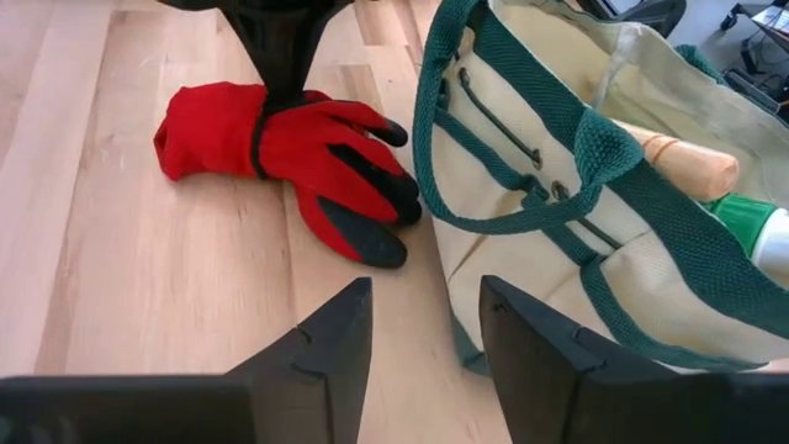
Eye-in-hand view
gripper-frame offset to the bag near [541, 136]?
right: 2.1 inches, up: 1.2 inches and forward: 3.0 inches

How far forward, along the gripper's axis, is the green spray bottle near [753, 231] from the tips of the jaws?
1.7 inches

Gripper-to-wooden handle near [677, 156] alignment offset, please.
right: 3.5 inches and up: 1.2 inches

